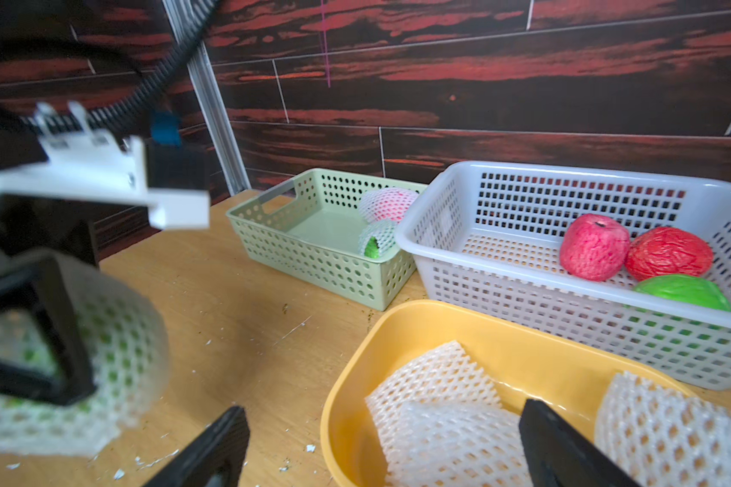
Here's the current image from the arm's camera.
1. Does moving the deeper red apple at (x=668, y=254) rightward, as the camera sees it, eat into the gap between it and the partly netted green apple at (x=375, y=242)?
no
2. From the camera's angle, does the deeper red apple at (x=668, y=254) head right if it's pushed at the partly netted green apple at (x=375, y=242)?
no
3. Splitting the image down the middle, would the right piece hold more or less of the pinkish-red apple at (x=594, y=253) than the left piece?
more
